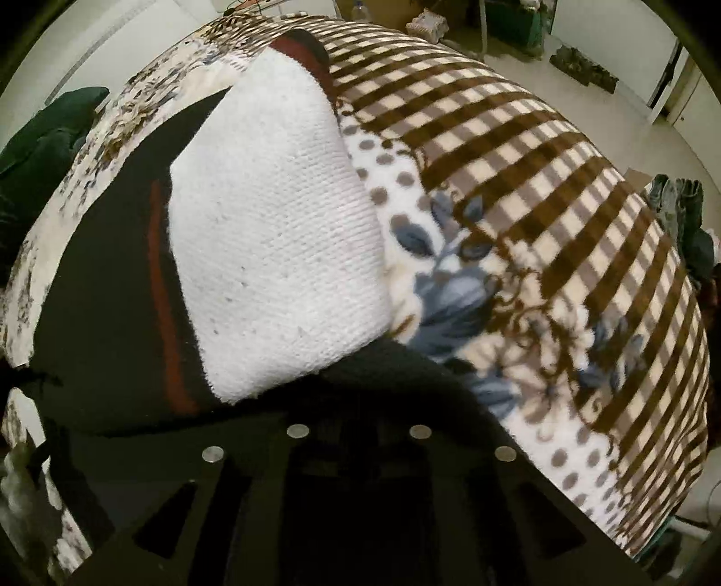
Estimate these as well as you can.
Tell me the distance from the viewpoint to the white panel at [271, 253].
A) 3.1 inches
B) 4.5 inches
C) 2.1 inches
D) 6.7 inches
Answer:
B
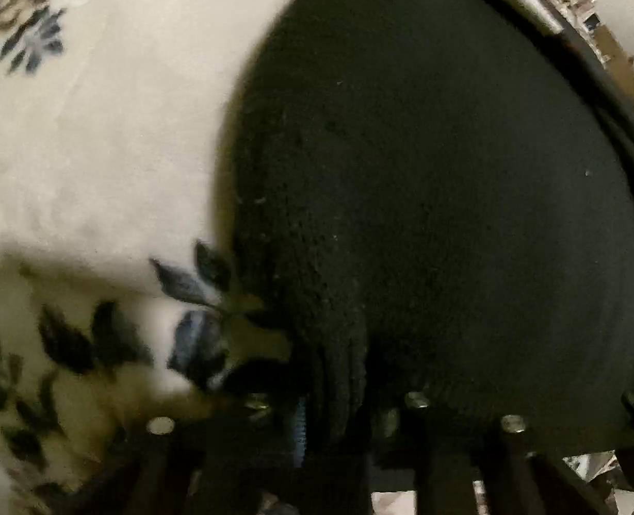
Tell me the distance from the viewpoint to the point at [202, 226].
A) 3.4 inches
B) 1.6 inches
Answer:
A
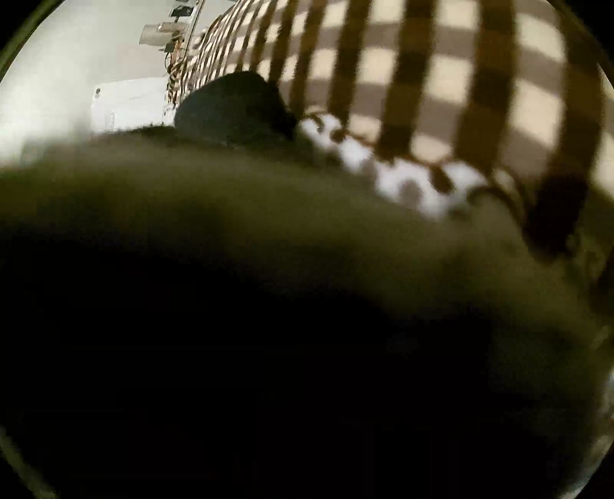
Tell me the distance from the viewpoint to the point at [131, 115].
A) 19.9 inches
B) 55.7 inches
C) 33.3 inches
Answer:
C
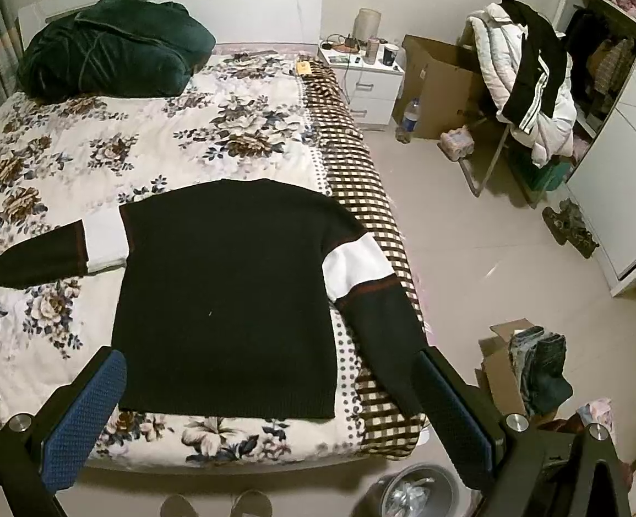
Tell me the distance from the viewpoint to the clothes-laden chair at [525, 87].
A) 16.4 inches
B) 29.4 inches
C) 52.6 inches
D) 9.1 inches
Answer:
C
